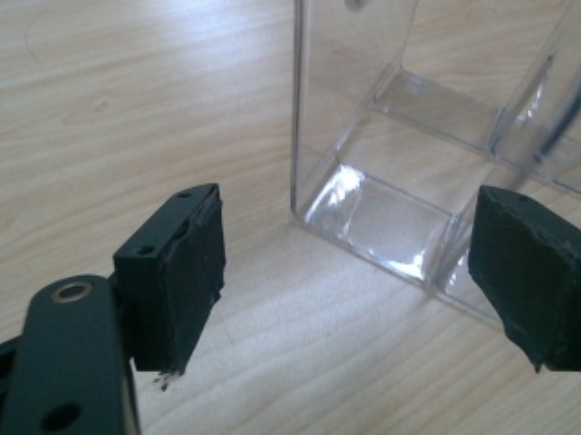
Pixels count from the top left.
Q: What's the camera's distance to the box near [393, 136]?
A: 23.9 centimetres
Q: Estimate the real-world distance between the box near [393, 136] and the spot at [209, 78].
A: 12.6 centimetres
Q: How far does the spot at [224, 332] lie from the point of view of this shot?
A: 17.9 centimetres
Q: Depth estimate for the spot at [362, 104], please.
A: 24.3 centimetres
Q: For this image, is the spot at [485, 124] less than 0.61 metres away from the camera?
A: yes
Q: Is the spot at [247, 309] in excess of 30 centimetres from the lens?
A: no
